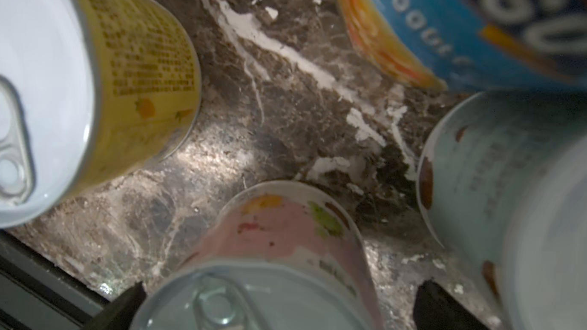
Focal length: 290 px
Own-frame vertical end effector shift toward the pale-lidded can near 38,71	up
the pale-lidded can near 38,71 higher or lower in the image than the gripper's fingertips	higher
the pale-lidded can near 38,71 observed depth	3 inches
